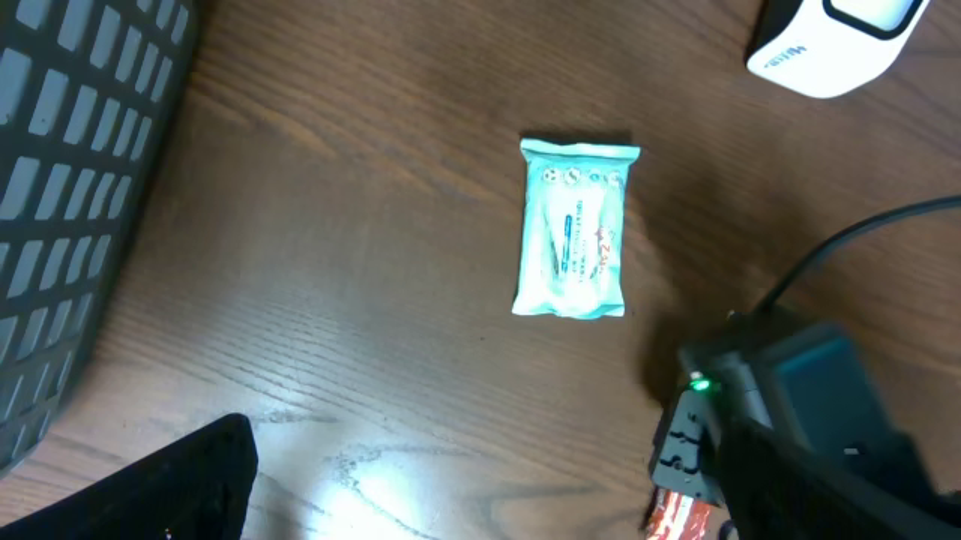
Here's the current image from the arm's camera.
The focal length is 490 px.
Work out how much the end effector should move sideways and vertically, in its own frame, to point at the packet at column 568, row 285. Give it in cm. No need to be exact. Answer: 6 to the right, 10 down
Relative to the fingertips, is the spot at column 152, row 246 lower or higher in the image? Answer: higher
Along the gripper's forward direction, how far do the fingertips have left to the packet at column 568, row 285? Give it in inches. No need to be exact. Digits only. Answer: 10
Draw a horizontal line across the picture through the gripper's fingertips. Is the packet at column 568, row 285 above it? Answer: yes
